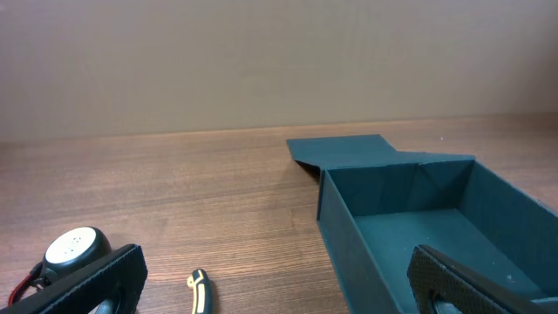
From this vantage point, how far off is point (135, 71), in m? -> 0.534 m
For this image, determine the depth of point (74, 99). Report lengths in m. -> 0.543 m
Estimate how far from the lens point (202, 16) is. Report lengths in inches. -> 19.8 in
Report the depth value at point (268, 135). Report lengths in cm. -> 59.4 cm
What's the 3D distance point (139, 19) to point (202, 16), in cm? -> 11.0 cm
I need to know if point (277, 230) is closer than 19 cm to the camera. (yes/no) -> no
